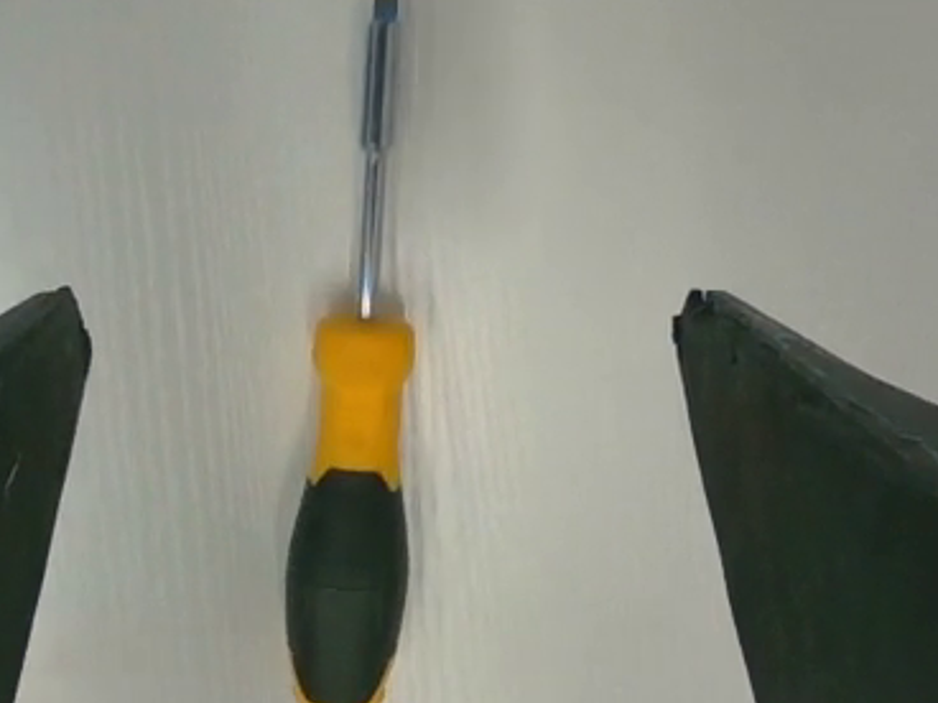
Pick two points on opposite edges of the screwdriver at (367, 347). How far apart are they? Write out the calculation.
Physical span ≈ 2.5 cm
Opposite edges: (314, 346), (411, 348)
Span in pixels = √((411 - 314)² + (348 - 346)²) = 97 px
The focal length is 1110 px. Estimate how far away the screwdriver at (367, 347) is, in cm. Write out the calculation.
Depth = focal length × physical span / span in pixels = 1110 × 2.5 / 97 = 28.6 cm
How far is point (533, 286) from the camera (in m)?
0.301
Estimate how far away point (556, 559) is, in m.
0.315
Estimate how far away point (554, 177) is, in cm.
29.7
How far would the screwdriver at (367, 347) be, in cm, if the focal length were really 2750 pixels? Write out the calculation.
Depth = focal length × physical span / span in pixels = 2750 × 2.5 / 97 = 70.9 cm
